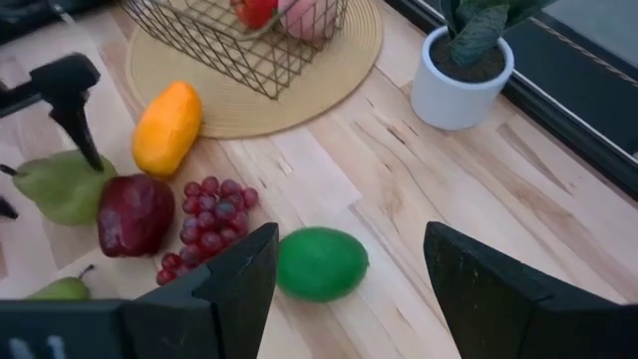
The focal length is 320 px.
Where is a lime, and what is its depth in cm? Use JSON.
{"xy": [321, 263], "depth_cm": 26.5}
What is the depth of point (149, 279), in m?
0.326
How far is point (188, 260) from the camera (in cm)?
28.6
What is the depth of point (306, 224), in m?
0.343
